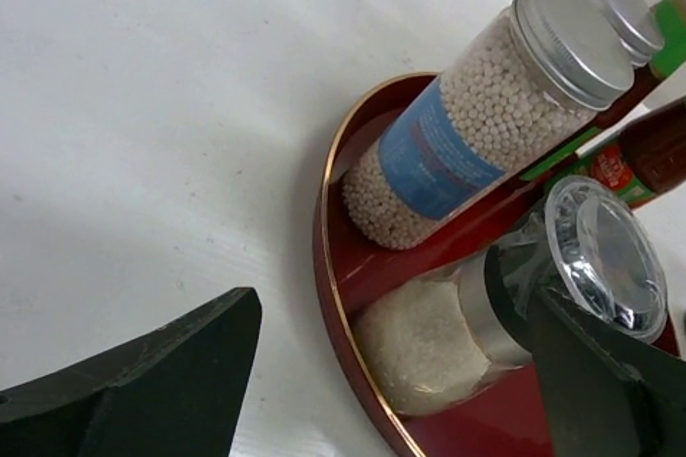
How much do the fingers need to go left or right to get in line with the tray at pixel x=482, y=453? To be in line with the tray, the fingertips should slide 4.3 cm right.
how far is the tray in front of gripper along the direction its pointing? Ignoring sideways offset, the tray is ahead of the fingertips along the gripper's axis by 1.6 cm.
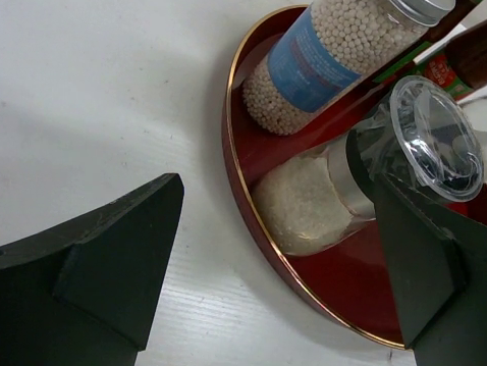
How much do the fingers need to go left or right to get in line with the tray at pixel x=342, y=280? To be in line with the tray, the fingertips should slide 4.3 cm right.
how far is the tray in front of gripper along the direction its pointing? Ignoring sideways offset, the tray is ahead of the fingertips along the gripper's axis by 1.8 cm.
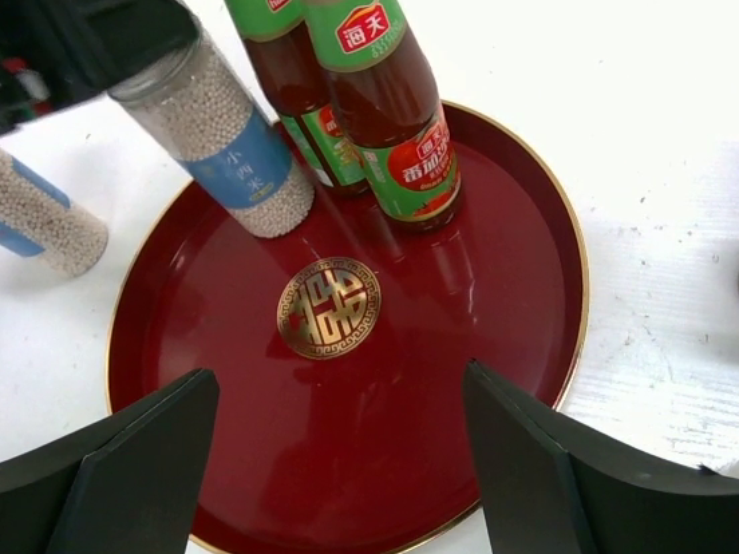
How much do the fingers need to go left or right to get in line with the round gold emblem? To be in line with the round gold emblem, the fingertips should slide 1.1 cm left.
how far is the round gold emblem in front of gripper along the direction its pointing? Ignoring sideways offset, the round gold emblem is ahead of the fingertips along the gripper's axis by 13.2 cm.
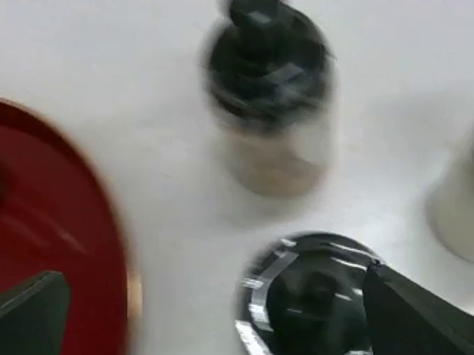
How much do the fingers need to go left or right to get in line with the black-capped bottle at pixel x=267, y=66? To be in line with the black-capped bottle at pixel x=267, y=66, the fingertips should slide 2.1 cm right.
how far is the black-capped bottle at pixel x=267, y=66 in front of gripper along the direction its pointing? Ignoring sideways offset, the black-capped bottle at pixel x=267, y=66 is ahead of the fingertips along the gripper's axis by 11.7 cm.
